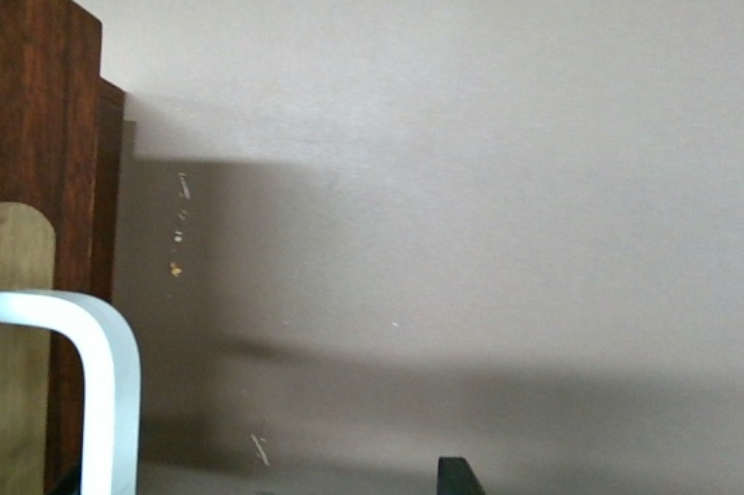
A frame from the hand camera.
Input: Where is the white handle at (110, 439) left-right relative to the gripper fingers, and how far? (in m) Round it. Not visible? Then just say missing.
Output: Should be 0.04 meters to the left.
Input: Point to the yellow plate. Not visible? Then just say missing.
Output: missing
